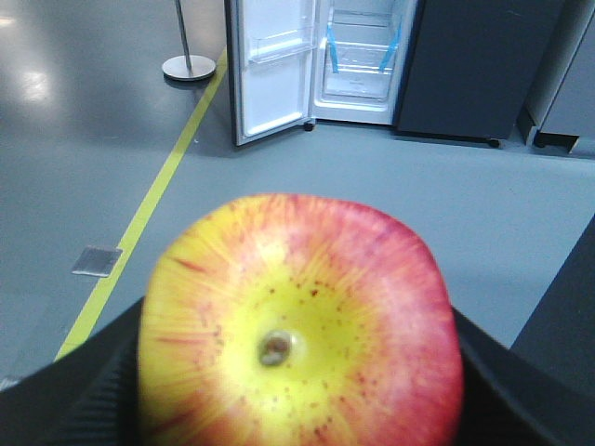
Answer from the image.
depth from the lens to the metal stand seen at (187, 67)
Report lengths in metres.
2.482
